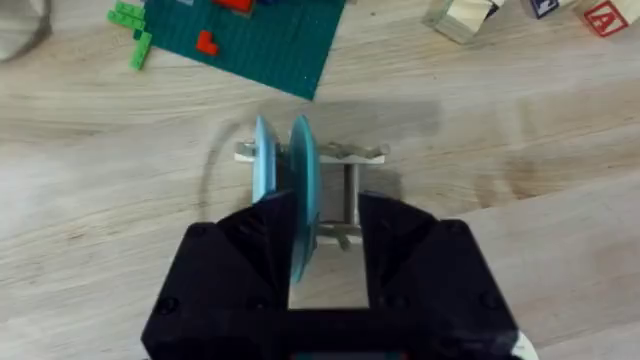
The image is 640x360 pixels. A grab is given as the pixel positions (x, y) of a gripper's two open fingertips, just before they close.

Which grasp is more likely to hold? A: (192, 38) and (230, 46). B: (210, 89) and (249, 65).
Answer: A

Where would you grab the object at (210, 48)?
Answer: [[189, 58], [228, 34]]

